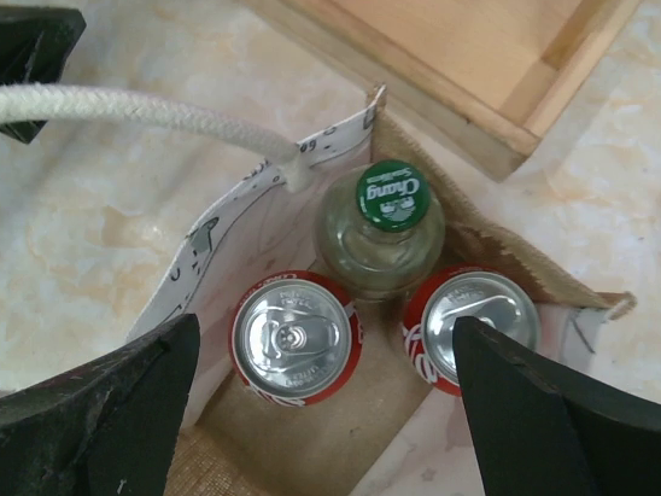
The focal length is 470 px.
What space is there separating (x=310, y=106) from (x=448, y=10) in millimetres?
130

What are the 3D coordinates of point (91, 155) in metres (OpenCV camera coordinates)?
(-0.176, -0.068, 0.350)

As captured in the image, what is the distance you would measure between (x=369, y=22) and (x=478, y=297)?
244mm

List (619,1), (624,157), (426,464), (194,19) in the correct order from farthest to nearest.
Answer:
(194,19), (624,157), (619,1), (426,464)

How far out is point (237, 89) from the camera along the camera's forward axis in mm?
357

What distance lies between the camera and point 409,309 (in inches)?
8.98

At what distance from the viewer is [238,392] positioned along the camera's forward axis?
1.052ft

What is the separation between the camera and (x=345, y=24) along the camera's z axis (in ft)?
1.005

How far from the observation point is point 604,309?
176 millimetres

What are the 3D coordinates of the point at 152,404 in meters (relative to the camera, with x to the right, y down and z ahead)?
(-0.043, 0.038, 0.113)

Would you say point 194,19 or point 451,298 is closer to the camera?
point 451,298

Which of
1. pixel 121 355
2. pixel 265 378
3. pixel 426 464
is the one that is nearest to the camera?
pixel 121 355

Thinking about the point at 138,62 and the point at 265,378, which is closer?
the point at 265,378

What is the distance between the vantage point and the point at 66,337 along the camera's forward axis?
0.330 meters

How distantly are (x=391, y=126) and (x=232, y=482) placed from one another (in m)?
0.212

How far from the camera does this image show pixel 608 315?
0.173m

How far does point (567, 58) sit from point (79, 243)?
0.365m

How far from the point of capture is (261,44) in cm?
36.3

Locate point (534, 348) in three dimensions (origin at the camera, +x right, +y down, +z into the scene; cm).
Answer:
(9.2, 4.5, 20.8)

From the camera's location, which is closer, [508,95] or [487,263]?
[487,263]

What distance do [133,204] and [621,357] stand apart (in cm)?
36.3

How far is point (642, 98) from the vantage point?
13.80 inches

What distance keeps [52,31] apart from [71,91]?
0.170 meters
